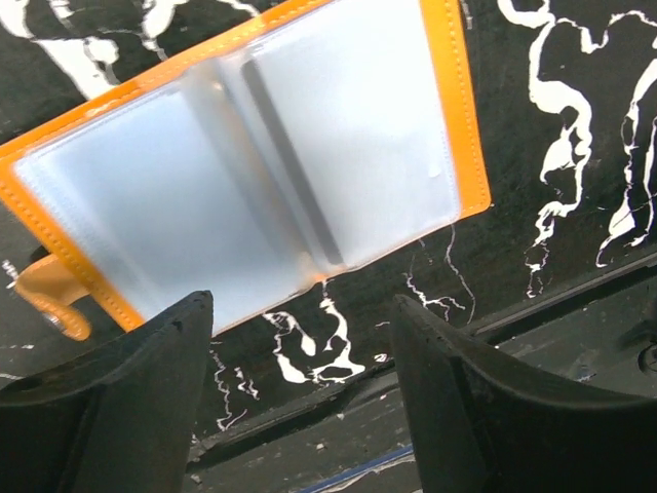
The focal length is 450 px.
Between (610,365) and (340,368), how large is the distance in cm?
18.9

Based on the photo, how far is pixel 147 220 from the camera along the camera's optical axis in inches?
5.99

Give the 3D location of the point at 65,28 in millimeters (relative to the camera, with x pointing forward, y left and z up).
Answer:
(123, 76, 63)

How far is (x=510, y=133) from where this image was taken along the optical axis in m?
0.18

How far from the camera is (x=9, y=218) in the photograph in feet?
0.48

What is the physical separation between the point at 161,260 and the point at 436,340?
106 millimetres

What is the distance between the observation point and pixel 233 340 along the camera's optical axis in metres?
0.20

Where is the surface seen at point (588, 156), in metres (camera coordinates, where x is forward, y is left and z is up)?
(0.195, -0.111, 0.038)

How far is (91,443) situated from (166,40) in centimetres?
11.4

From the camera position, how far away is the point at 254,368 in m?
0.22

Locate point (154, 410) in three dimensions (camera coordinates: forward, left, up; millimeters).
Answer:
(94, 38, -36)

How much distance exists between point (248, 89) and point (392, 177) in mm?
61

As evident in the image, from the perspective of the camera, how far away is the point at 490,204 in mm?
196

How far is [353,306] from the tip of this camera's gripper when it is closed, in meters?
0.07

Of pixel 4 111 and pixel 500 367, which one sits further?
pixel 4 111

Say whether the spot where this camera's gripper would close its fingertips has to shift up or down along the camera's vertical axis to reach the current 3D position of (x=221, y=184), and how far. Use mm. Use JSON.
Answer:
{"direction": "up", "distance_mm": 41}

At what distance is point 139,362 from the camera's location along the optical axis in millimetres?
86

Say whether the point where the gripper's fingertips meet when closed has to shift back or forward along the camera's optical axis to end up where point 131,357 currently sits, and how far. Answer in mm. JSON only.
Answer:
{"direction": "back", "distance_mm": 61}

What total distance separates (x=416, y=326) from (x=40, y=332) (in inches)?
6.09

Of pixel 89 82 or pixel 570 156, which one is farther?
pixel 570 156

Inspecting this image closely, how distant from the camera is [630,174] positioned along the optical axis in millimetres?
206

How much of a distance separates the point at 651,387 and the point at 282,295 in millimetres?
298

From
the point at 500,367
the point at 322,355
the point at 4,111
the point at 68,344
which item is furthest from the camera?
the point at 322,355

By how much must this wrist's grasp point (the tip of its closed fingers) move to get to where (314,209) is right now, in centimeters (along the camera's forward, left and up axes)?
(1.6, -0.5, 3.3)

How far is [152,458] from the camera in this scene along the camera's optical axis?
0.306ft

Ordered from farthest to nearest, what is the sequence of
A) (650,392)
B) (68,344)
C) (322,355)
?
1. (650,392)
2. (322,355)
3. (68,344)

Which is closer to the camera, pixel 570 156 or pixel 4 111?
pixel 4 111
